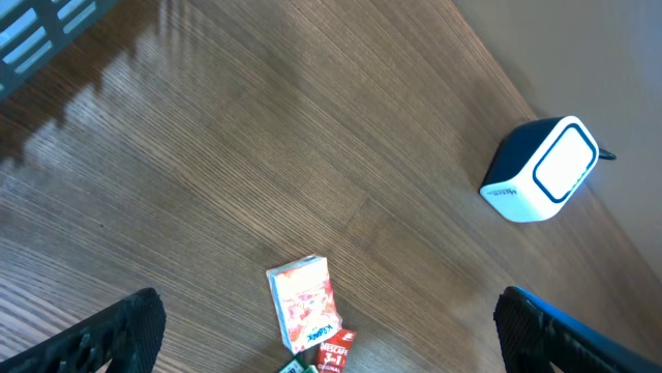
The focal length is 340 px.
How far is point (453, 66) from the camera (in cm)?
43.1
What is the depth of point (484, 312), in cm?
44.0
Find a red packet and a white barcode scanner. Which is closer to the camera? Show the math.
Red packet: pixel (334, 348), depth ≈ 33.2 cm
White barcode scanner: pixel (545, 159), depth ≈ 39.2 cm
Depths: 33.2 < 39.2
Closer to the camera: red packet
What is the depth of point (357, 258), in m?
0.35
